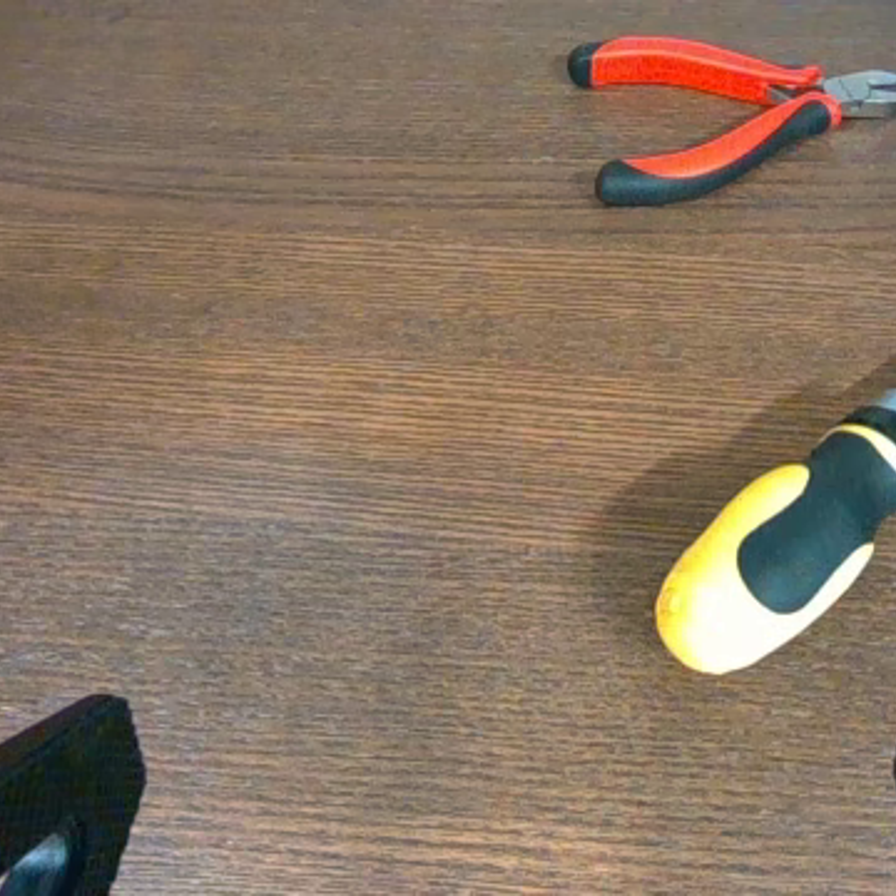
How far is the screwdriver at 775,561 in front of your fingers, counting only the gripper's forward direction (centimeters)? Roughly 6.6 centimeters ahead of the tips.
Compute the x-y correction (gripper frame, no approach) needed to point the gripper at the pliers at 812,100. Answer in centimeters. It's 9.0 centimeters right and 6.0 centimeters up.
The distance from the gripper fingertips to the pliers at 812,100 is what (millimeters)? About 231 millimeters.
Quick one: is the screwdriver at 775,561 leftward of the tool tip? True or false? false
